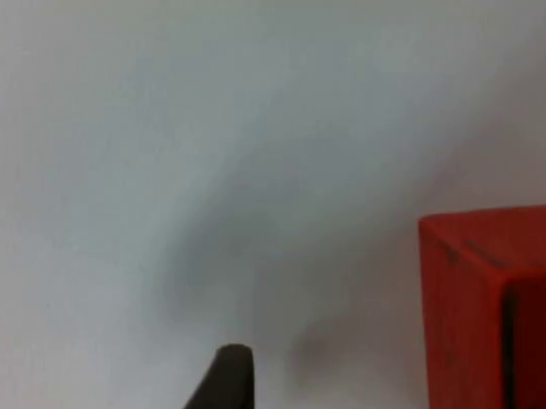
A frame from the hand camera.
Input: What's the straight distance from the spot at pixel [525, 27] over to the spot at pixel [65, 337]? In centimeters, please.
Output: 12cm
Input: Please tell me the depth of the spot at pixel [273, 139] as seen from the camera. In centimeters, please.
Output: 13cm
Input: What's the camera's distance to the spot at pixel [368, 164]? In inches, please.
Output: 5in
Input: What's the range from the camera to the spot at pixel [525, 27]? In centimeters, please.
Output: 13cm
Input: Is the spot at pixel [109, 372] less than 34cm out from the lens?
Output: yes
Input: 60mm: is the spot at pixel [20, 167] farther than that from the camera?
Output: yes
